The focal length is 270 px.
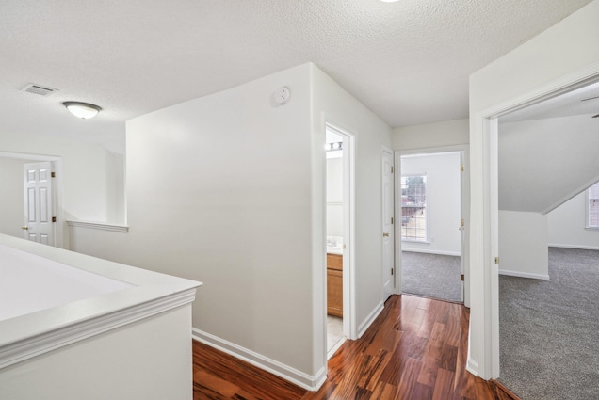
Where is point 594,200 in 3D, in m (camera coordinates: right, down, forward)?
(6.88, 0.02, 6.34)

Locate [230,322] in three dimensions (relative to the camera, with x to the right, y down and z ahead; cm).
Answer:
(-63, 111, 247)

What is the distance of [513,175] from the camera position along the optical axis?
3.84 meters

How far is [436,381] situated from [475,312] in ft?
1.99

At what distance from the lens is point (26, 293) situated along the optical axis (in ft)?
6.42

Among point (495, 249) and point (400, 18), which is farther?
point (495, 249)

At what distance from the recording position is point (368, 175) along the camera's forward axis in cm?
307

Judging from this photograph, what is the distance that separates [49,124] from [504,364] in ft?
19.0

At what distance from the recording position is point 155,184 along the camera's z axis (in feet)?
10.2

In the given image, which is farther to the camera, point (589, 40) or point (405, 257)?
point (405, 257)

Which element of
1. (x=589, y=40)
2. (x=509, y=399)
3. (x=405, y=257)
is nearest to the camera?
(x=589, y=40)

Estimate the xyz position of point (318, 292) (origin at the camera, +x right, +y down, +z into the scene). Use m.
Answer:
(0.15, 0.70, 2.06)

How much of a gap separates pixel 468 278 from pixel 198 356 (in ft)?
10.8

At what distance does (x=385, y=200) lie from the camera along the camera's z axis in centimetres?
368

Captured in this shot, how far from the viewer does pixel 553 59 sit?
1.59 meters

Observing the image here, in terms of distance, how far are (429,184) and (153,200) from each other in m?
5.92

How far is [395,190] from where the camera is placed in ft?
13.1

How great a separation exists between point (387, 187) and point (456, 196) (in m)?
3.42

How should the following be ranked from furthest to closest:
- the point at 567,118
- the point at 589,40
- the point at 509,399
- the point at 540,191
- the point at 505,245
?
the point at 505,245
the point at 540,191
the point at 567,118
the point at 509,399
the point at 589,40

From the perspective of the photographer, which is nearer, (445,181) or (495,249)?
(495,249)

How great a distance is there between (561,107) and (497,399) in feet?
9.24

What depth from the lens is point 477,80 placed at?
215 cm

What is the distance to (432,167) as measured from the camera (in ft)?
21.4
